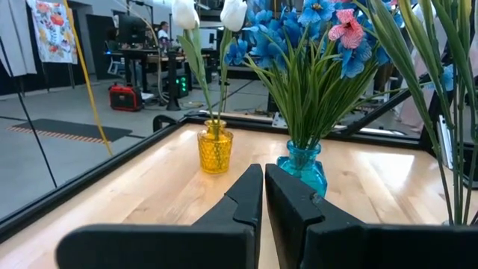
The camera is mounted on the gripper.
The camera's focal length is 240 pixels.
toward the blue vase at 299,164, the camera-relative depth direction for the yellow vase at 214,137: closer
If the blue vase at 299,164 were picked up and set down at the yellow vase at 214,137, it would have traveled across the image to the left.
